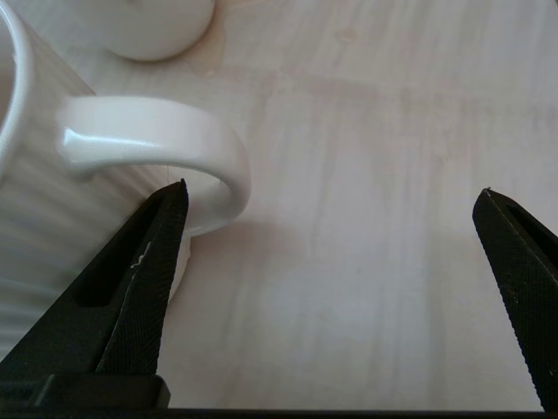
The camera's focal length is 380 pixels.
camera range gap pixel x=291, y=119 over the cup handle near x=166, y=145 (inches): 3.4
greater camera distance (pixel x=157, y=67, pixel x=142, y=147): pixel x=157, y=67
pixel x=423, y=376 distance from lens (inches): 4.8
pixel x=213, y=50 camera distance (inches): 7.6
